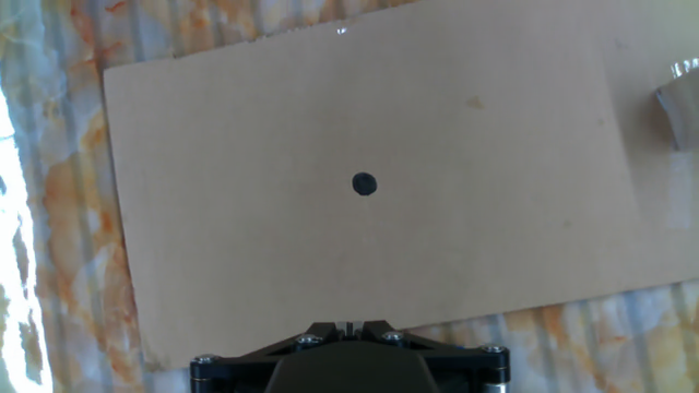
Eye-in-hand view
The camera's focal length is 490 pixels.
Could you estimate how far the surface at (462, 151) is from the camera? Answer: 0.445 m.
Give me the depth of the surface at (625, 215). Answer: 0.431 m.
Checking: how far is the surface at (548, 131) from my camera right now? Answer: 0.441 m.
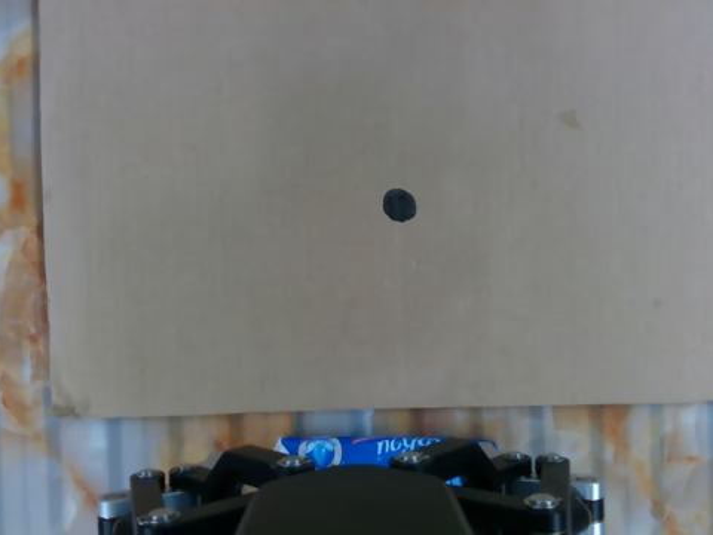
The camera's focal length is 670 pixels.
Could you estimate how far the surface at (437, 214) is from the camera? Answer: 0.440 m.
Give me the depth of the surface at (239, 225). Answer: 0.438 m.
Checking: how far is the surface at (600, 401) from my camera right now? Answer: 0.444 m.
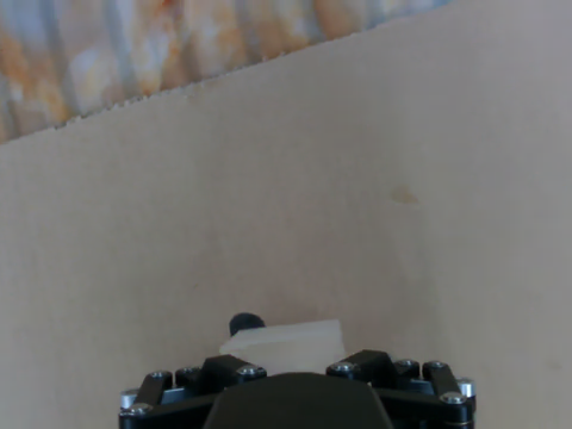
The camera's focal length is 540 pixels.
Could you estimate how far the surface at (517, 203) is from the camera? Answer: 0.319 m.
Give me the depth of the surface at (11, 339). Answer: 0.336 m.
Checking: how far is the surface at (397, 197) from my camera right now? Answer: 0.324 m.
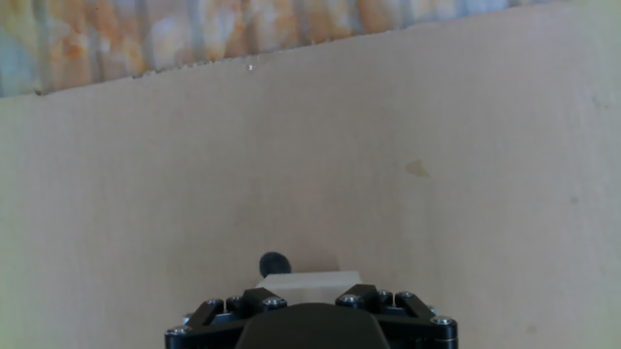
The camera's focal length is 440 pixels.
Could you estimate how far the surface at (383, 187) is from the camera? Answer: 0.315 m.
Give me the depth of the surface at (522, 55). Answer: 0.321 m.
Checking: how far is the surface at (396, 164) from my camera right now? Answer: 0.316 m.
